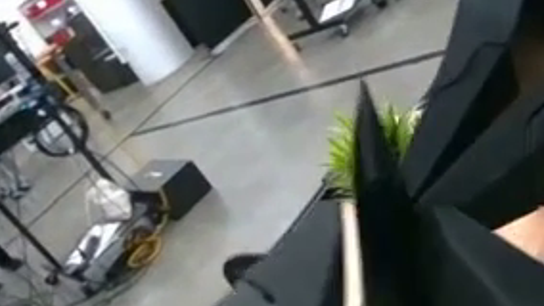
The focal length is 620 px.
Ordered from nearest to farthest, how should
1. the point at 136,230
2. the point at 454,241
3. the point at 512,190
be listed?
1. the point at 454,241
2. the point at 512,190
3. the point at 136,230

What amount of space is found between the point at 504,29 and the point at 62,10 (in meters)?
5.673

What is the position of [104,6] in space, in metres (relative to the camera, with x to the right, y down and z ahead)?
(-1.438, -1.276, 5.492)

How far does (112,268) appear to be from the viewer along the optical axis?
11.491 feet

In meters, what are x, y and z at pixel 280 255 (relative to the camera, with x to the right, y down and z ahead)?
(0.001, 0.014, 0.084)

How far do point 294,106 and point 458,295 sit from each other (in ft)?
13.081

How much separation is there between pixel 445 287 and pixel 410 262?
0.065 ft

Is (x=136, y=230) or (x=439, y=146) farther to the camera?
(x=136, y=230)

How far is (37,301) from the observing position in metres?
3.416

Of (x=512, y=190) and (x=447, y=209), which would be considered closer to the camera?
(x=447, y=209)

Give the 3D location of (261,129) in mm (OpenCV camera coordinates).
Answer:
(-57, -157, 4018)

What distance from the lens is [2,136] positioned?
3319 millimetres

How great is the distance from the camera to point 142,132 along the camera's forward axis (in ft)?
17.150

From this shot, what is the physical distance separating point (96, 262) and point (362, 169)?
3.528 metres

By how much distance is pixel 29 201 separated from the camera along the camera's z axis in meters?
4.378

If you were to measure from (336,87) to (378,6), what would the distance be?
1.106 metres

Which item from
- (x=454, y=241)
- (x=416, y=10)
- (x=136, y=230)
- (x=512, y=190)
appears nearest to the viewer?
(x=454, y=241)

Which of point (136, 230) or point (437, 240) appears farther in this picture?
point (136, 230)

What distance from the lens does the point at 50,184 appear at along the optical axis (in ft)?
14.642

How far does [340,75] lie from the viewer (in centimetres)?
394.2

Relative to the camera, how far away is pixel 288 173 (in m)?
3.280

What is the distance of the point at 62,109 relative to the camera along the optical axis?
345.3cm
